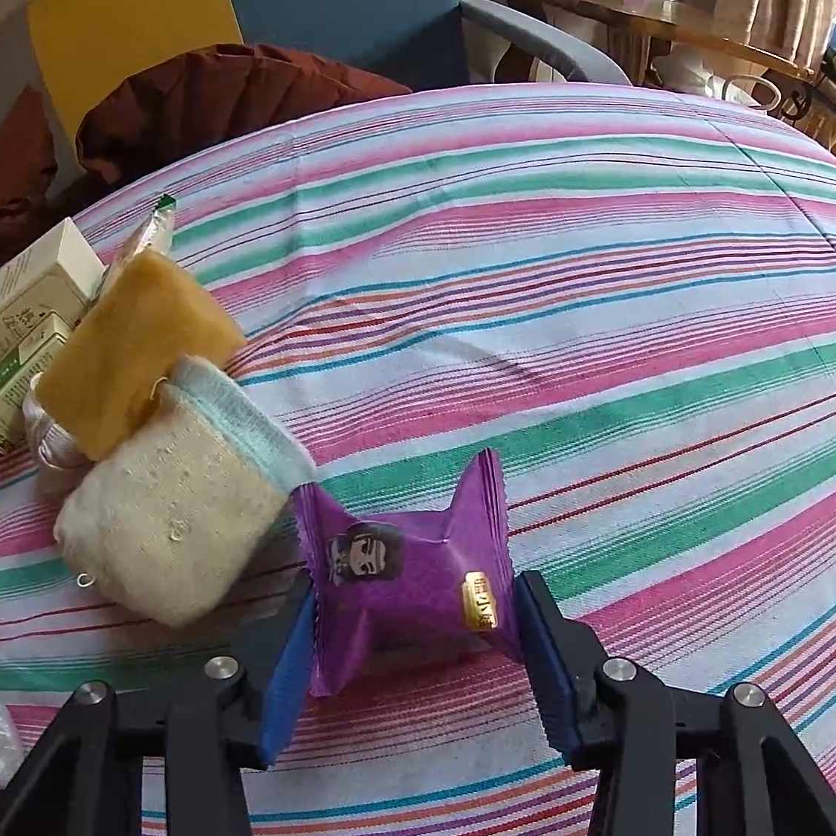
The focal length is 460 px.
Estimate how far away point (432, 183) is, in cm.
20.9
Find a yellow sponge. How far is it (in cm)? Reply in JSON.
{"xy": [154, 317], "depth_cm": 10.5}
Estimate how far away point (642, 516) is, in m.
0.131
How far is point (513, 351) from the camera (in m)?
0.162
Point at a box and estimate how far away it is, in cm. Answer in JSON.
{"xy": [56, 274], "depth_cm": 15.8}
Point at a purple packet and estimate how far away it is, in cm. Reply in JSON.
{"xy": [398, 579], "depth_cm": 9.8}
